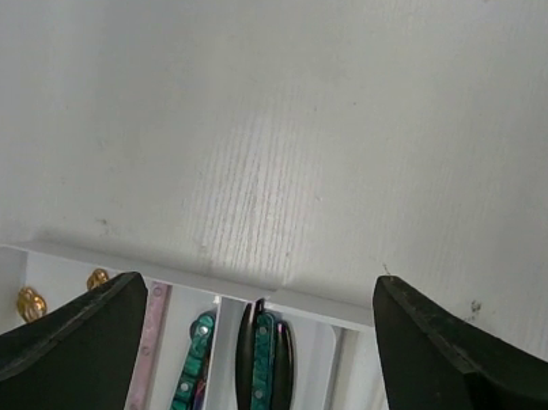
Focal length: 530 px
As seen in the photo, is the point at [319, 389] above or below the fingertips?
below
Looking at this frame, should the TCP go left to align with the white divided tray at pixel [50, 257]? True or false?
true
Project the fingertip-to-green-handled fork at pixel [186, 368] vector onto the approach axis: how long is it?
8.2 cm
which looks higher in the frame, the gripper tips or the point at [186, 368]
the gripper tips
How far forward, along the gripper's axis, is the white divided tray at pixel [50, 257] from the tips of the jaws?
16.3 cm
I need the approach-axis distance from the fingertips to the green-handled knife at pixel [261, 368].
7.7 cm
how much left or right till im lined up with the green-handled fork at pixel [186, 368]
left: 5.9 cm
